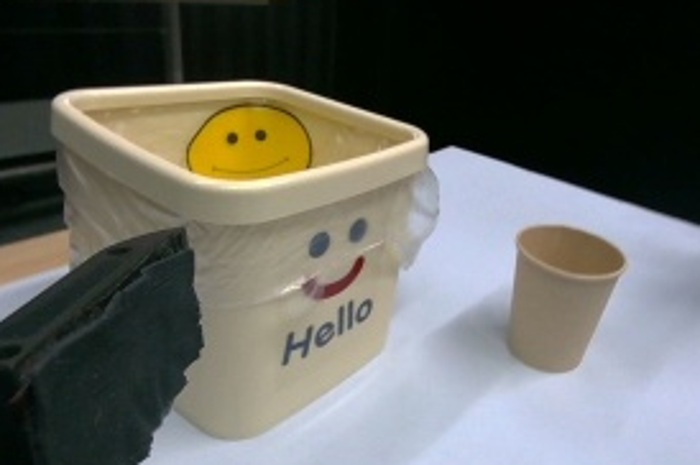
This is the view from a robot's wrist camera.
the cup at pixel (545, 325) est. width - 0.059 meters
the cup at pixel (545, 325) span - 0.102 meters
the yellow smiley disc at pixel (251, 144) depth - 0.398 meters
